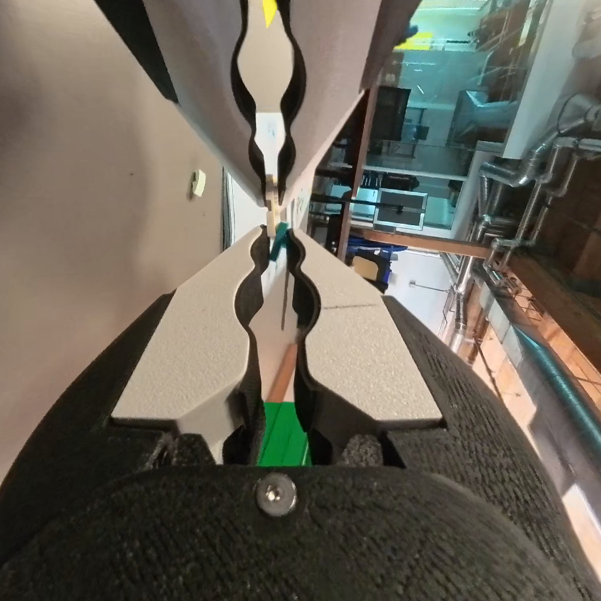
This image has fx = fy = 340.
which nearer the spot at pixel (410,355) or the spot at pixel (273,66)	The spot at pixel (410,355).
the spot at pixel (180,348) camera depth	7.9 cm.
which farther the spot at pixel (286,435) or the spot at pixel (507,327)	The spot at pixel (507,327).
nearest to cam (the spot at pixel (577,474)|the spot at pixel (215,164))	The spot at pixel (215,164).
